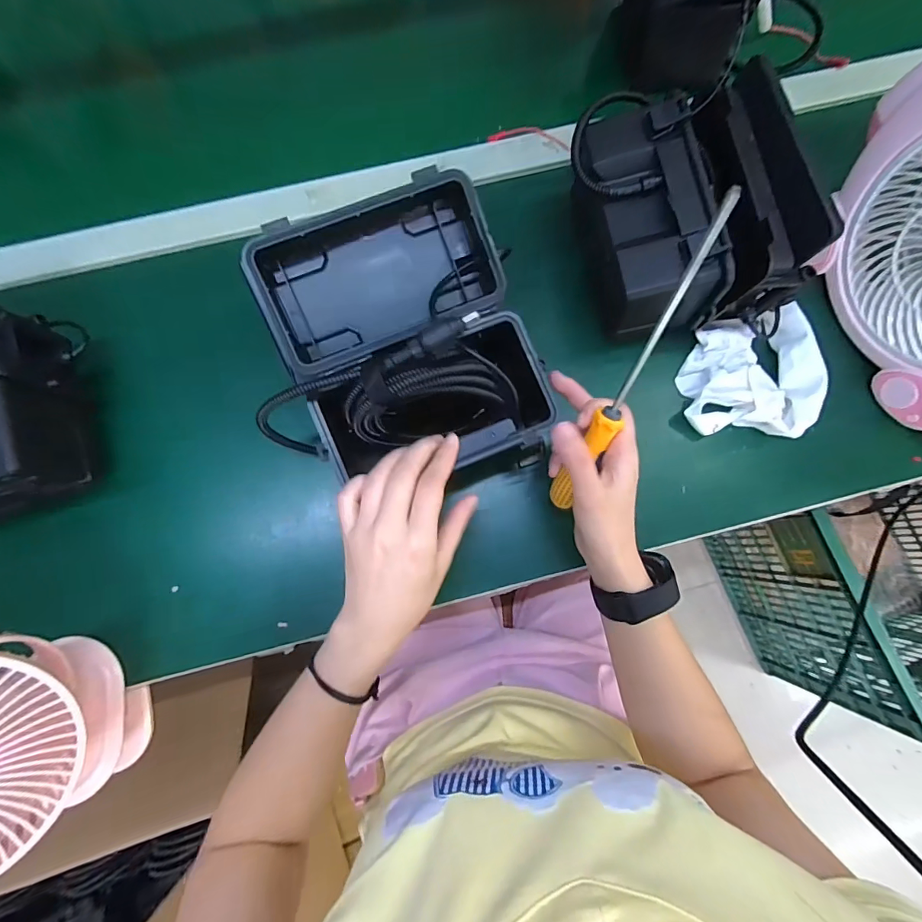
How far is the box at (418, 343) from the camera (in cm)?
35.7
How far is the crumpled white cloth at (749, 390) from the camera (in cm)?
42.7
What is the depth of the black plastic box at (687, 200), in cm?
39.1
